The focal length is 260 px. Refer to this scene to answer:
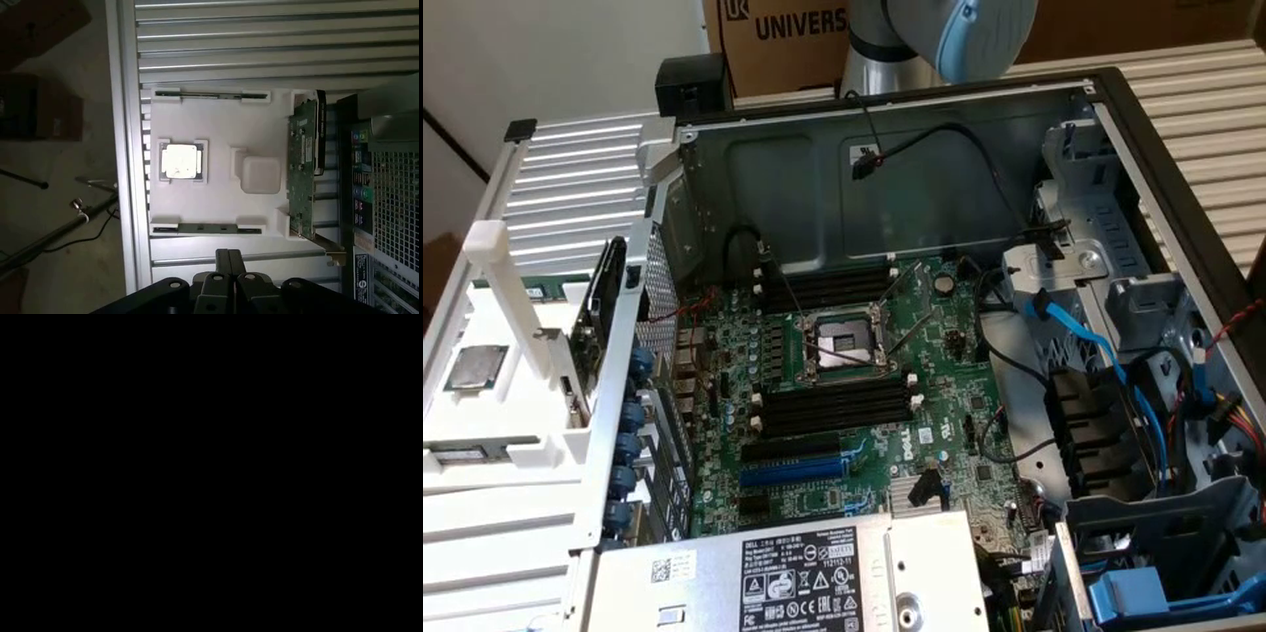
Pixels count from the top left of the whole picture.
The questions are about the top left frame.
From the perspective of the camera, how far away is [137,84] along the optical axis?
336mm

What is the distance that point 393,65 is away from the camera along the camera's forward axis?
0.341m

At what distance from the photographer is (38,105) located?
0.873m

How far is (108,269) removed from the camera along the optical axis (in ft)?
4.050

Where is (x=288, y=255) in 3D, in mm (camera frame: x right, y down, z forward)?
(109, 130, 351)

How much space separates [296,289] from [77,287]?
4.755 feet

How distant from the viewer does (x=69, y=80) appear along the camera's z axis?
1190 mm

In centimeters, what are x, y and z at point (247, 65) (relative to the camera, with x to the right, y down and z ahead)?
(5.1, -12.5, 33.9)

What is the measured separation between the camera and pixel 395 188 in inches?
9.99

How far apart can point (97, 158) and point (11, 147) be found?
42.0 centimetres

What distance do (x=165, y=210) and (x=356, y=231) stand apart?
24.7 cm

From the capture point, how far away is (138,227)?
34.7 centimetres

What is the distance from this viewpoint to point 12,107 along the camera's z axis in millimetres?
866

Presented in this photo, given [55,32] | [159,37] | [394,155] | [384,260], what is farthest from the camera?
[55,32]

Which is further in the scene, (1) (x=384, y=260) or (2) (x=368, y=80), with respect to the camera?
(2) (x=368, y=80)

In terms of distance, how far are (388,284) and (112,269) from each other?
1215mm

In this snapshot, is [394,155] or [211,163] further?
[211,163]
